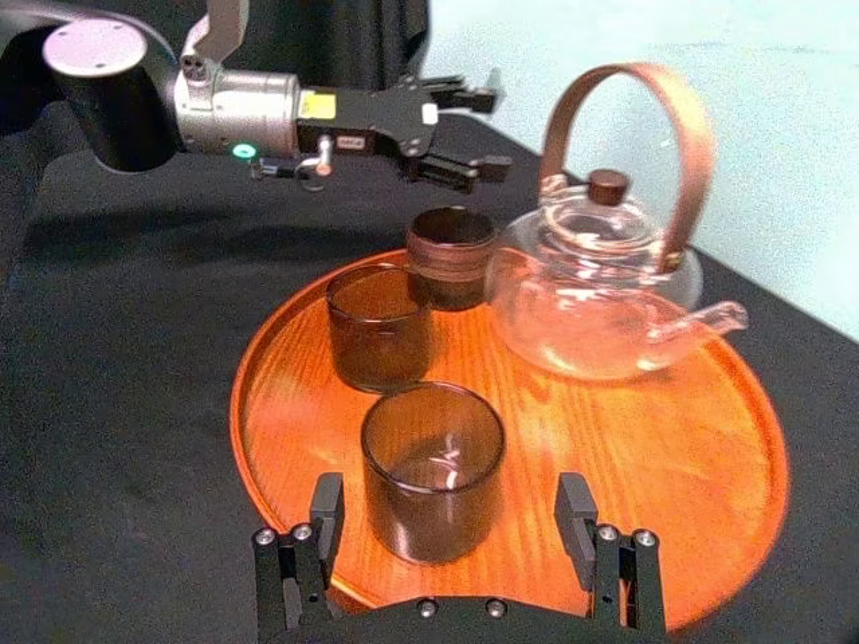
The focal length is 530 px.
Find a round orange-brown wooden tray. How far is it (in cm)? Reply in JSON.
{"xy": [675, 448], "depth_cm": 30.7}
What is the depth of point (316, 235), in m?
0.52
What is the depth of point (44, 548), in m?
0.25
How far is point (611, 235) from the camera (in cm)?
32.4
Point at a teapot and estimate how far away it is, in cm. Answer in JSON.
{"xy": [592, 287], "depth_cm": 31.7}
